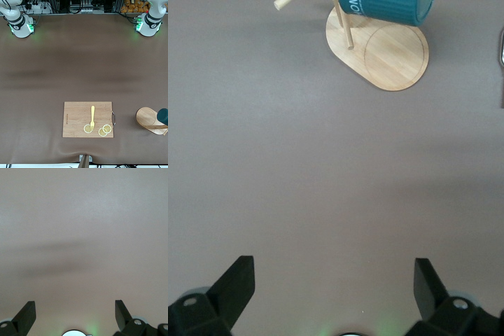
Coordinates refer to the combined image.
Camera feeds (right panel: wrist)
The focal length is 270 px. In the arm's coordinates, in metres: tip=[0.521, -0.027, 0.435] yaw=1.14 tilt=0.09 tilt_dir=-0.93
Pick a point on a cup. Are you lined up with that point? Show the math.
Cup: at (391, 10)
Going straight down, the gripper lands at: (355, 166)
Offset right in the picture: about 0.051 m
Offset up in the picture: about 0.213 m
Picture right, in the arm's axes = (cos(yaw), sin(yaw)) = (cos(1.14), sin(1.14)) = (0.418, 0.909)
Picture up, in the arm's axes = (-sin(yaw), cos(yaw)) = (-0.909, 0.418)
Move = offset right * picture right + offset up * picture up = 0.051 * (0.418, 0.909) + 0.213 * (-0.909, 0.418) = (-0.172, 0.135) m
Target = tip + move = (0.521, -0.027) + (-0.172, 0.135) = (0.349, 0.108) m
Distance to move = sqrt((-0.172)^2 + 0.135^2) = 0.219 m
Lined up (within 0.02 m)? 0.219 >= 0.02, so no
